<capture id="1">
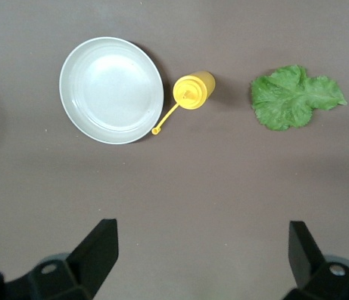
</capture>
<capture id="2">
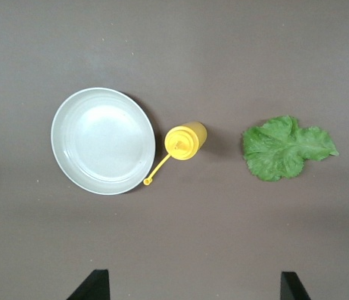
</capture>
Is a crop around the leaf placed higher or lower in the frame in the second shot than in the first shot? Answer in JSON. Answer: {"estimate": "lower"}
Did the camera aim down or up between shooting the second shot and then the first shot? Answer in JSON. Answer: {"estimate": "down"}
